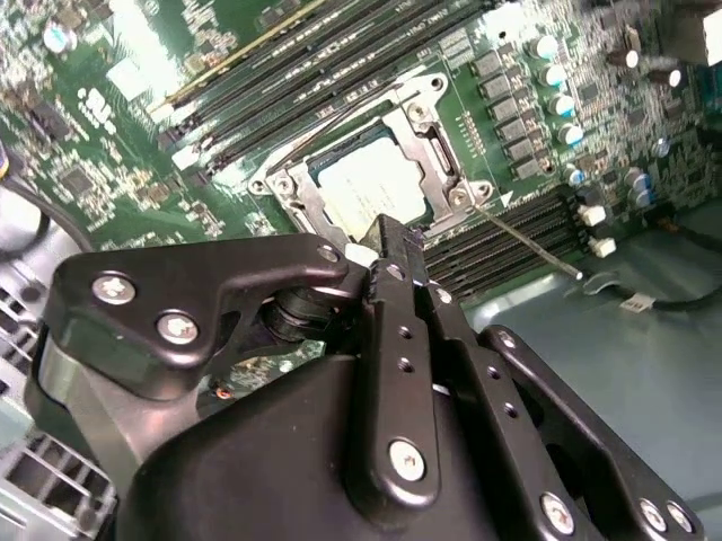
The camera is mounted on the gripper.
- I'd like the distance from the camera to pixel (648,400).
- 6.7 in.
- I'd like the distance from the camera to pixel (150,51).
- 7.3 in.
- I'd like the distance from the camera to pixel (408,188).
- 8.2 in.
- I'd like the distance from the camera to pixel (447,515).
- 2.6 in.
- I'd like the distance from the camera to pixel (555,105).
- 7.5 in.
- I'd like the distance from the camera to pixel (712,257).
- 7.8 in.
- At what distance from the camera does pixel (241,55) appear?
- 7.3 in.
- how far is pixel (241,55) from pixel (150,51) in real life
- 1.5 in.
